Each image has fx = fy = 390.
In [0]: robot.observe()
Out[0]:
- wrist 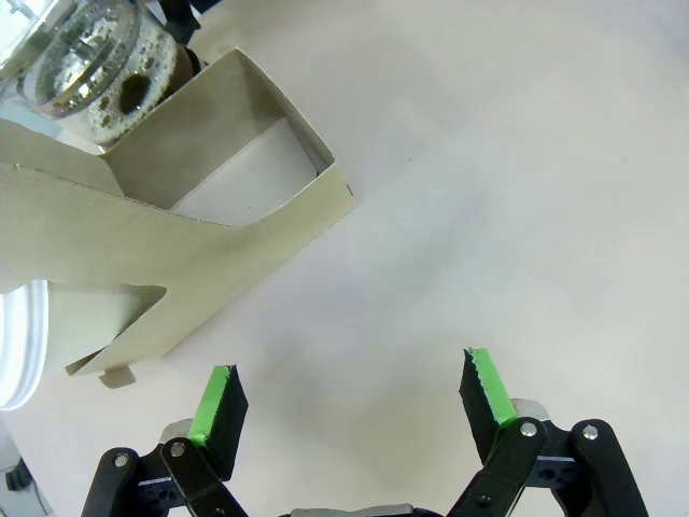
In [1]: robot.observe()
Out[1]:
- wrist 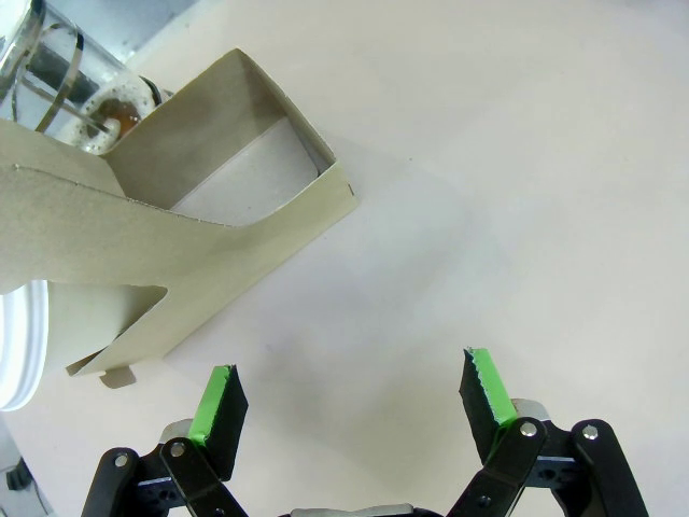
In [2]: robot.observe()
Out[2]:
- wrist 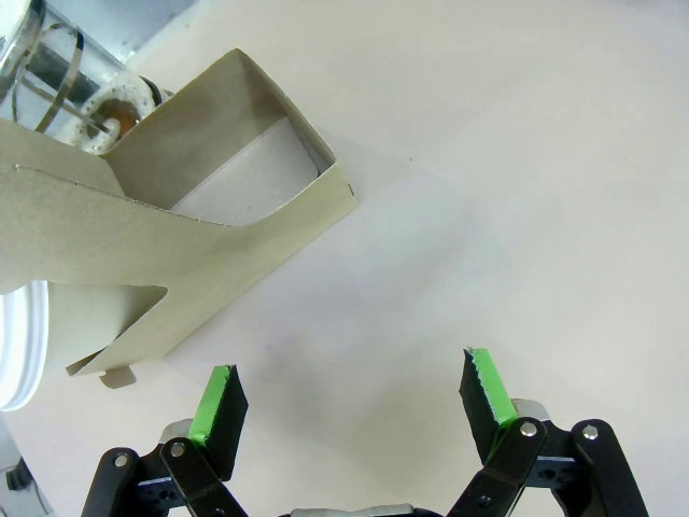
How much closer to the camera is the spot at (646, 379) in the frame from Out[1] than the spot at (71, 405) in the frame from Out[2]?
6 cm
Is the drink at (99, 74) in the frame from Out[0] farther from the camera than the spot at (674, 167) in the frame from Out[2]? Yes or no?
no
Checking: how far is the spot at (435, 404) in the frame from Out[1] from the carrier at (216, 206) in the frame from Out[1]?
approx. 20 cm
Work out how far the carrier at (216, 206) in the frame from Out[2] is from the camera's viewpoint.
approx. 26 cm
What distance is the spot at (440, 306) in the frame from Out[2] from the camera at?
approx. 23 cm
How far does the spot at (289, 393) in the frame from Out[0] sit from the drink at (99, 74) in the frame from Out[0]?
approx. 22 cm
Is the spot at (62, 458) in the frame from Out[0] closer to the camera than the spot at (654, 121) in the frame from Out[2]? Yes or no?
no
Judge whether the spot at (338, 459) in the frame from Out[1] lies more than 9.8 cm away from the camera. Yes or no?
yes
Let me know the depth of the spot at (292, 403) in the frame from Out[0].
approx. 24 cm
